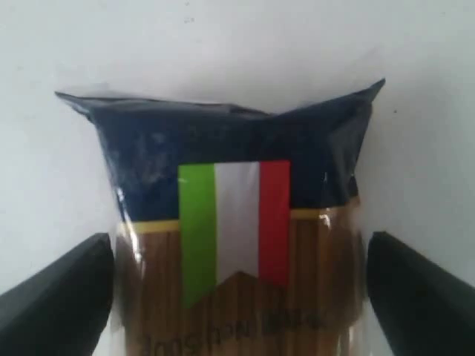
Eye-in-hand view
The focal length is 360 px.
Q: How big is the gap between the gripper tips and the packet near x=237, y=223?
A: 28 mm
